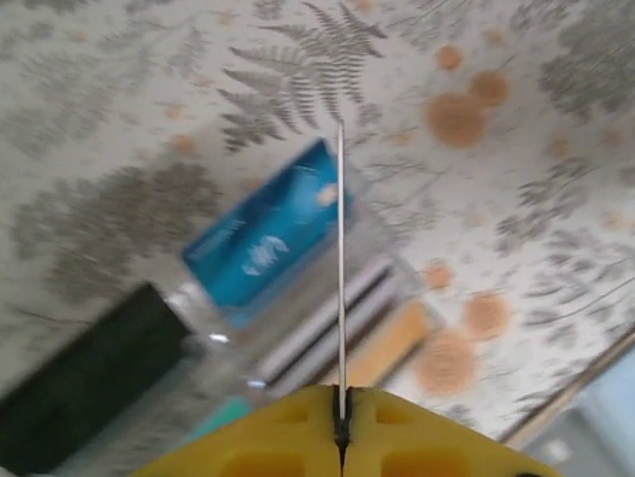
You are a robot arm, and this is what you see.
Quick one: depth of pixel 357,474?

Approx. 6.5 cm.

Between the black card @ 78,376 and the blue card @ 267,230, what's closest to the camera?

The black card.

what is distance of pixel 126,273 to the camera

Approx. 34.2 cm.

distance camera pixel 441,166

Approx. 38.3 cm.

I need the actual distance from the blue card @ 267,230 to the black card @ 78,376, not the on-screen one.

Approx. 9.8 cm.

how far is it pixel 0,232 to pixel 357,474

Approx. 34.6 cm.

